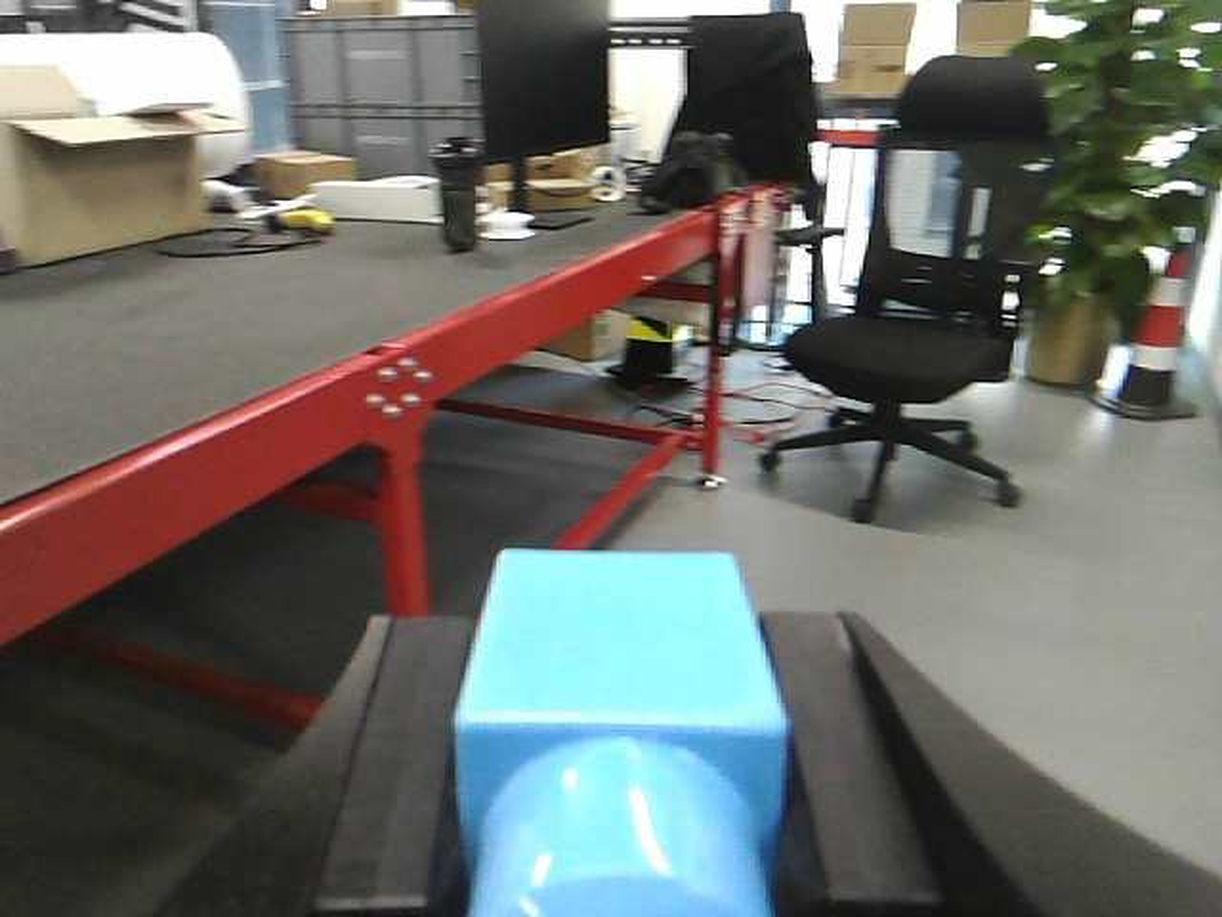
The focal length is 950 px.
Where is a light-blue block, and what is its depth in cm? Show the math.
Pixel: (621, 726)
Edges: (457, 733), (787, 733)
Span in pixels = 787 - 457 = 330 px
Actual span ≈ 3.0 cm
Depth = focal length * actual span / span in pixels = 950 * 3.0 / 330 = 8.6 cm
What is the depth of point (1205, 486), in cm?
247.2
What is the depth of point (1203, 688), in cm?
174.5
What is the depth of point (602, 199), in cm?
230.1
